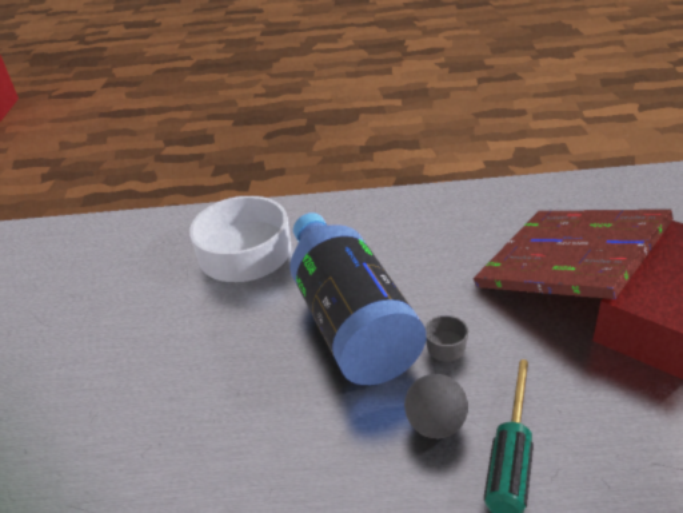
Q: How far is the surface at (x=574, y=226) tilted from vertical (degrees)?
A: 68 degrees
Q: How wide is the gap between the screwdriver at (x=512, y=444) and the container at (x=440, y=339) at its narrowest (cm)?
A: 4 centimetres
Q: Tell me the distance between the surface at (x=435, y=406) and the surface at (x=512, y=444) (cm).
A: 5 centimetres
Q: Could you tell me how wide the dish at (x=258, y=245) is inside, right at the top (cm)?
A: 8 centimetres
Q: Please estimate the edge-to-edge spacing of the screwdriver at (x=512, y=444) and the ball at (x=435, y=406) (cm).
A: 2 centimetres
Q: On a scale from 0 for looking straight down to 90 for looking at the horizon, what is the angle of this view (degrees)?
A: 51 degrees
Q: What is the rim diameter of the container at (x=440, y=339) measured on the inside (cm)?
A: 3 centimetres
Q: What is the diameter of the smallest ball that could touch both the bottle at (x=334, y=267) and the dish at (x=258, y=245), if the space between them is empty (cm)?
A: 1 centimetre
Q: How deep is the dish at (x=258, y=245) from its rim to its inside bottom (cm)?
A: 3 centimetres
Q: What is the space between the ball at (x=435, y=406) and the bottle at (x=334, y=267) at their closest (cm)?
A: 3 centimetres
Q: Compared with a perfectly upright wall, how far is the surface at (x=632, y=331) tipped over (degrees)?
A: 0 degrees
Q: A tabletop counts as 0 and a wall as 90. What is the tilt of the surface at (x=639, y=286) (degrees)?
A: 0 degrees
